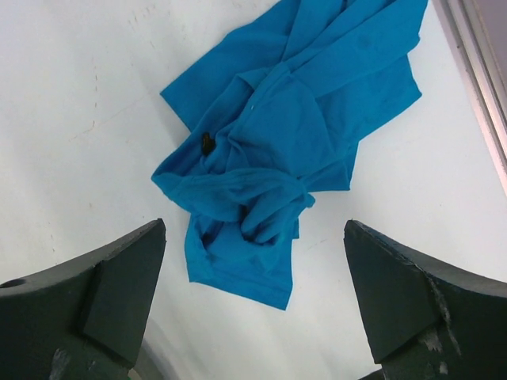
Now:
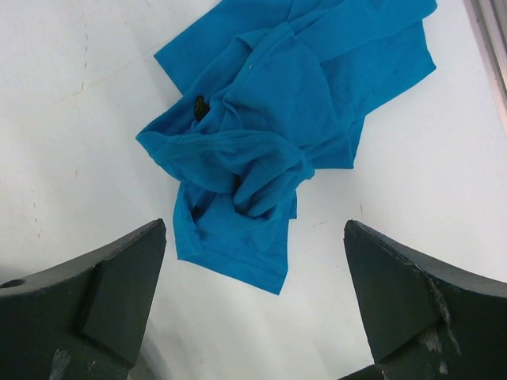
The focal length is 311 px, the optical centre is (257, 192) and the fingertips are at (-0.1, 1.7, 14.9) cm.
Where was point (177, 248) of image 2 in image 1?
[189, 272]
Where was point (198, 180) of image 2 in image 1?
[208, 213]
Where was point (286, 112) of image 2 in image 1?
[287, 147]
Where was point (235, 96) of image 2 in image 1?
[239, 134]
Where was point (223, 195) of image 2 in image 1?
[231, 224]
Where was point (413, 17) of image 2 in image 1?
[398, 52]
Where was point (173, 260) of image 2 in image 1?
[185, 282]
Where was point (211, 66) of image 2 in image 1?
[215, 104]
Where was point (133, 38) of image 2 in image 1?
[139, 77]
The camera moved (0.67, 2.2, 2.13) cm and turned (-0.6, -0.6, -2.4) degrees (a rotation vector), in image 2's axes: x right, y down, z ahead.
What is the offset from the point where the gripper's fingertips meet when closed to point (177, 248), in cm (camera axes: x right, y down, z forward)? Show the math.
In image 1: (189, 272)
Lens distortion: small
Without the rotation = (189, 272) rotated by (0.6, 0.6, 2.4) degrees = (189, 266)
Parallax in y = 266 - 248 = 18 px
Pixels from centre = 266 - 192 = 74 px
Depth = (focal length * move down - pixels from centre * move ahead) / parallax = (311 * 2.2 - 74 * 2.13) / 18 = (684.2 - 157.62) / 18 = 526.58 / 18 = 29.3 cm
Right of the camera = (x - centre x) * depth / focal length = (177 - 257) * 29.3 / 311 = -7.5 cm
Down from the camera = (y - centre y) * depth / focal length = (248 - 192) * 29.3 / 311 = 5.3 cm
From the fingertips = (right, down, depth) - fingertips = (-7.5, 5.3, 29.3) - (-0.1, 1.7, 14.9) = (-7.4, 3.6, 14.4) cm
Between the fingers? no
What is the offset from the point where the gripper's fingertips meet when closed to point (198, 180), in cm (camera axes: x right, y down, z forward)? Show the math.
In image 1: (208, 213)
Lens distortion: small
Without the rotation = (208, 213) rotated by (0.6, 0.6, 2.4) degrees = (211, 208)
Parallax in y = 208 - 180 = 28 px
Pixels from centre = 208 - 192 = 16 px
Depth = (focal length * move down - pixels from centre * move ahead) / parallax = (311 * 2.2 - 16 * 2.13) / 28 = (684.2 - 34.08) / 28 = 650.12 / 28 = 23.2 cm
Right of the camera = (x - centre x) * depth / focal length = (198 - 257) * 23.2 / 311 = -4.4 cm
Down from the camera = (y - centre y) * depth / focal length = (180 - 192) * 23.2 / 311 = -0.9 cm
From the fingertips = (right, down, depth) - fingertips = (-4.4, -0.9, 23.2) - (-0.1, 1.7, 14.9) = (-4.3, -2.6, 8.3) cm
Between the fingers? no
